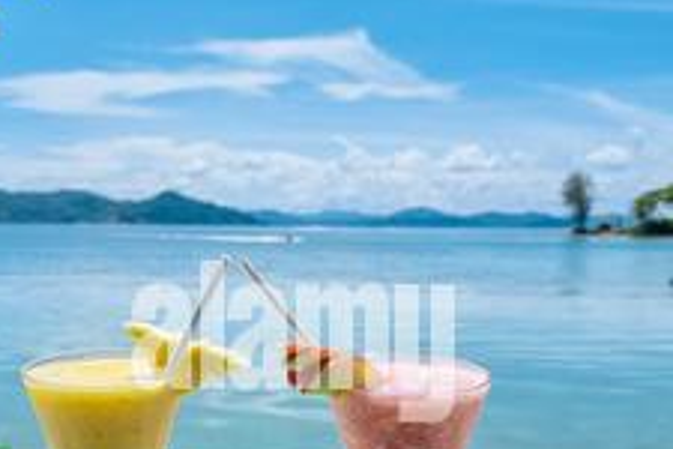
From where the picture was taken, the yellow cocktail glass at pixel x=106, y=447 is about 912 mm away.
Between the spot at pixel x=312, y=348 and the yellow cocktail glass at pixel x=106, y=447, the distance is 139 mm.
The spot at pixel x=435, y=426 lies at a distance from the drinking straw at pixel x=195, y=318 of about 155 mm.
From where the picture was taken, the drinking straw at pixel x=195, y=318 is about 872 mm away.
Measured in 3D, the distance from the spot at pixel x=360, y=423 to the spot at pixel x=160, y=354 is 128 mm.
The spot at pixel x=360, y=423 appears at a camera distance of 917 mm.
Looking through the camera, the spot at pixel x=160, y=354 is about 931 mm away.
